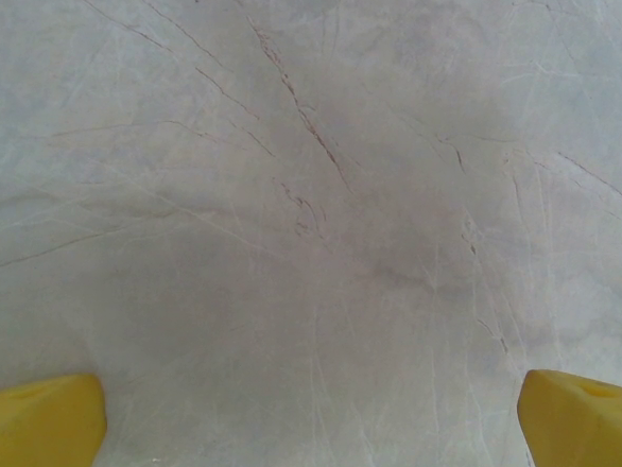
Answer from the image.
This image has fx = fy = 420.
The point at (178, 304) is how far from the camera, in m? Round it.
Approximately 0.10m.
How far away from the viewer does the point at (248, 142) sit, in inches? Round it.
Approximately 4in.
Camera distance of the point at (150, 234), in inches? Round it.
Approximately 4in.
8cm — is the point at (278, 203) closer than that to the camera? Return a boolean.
False
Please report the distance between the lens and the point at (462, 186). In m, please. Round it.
Approximately 0.12m.
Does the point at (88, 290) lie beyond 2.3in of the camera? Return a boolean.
True
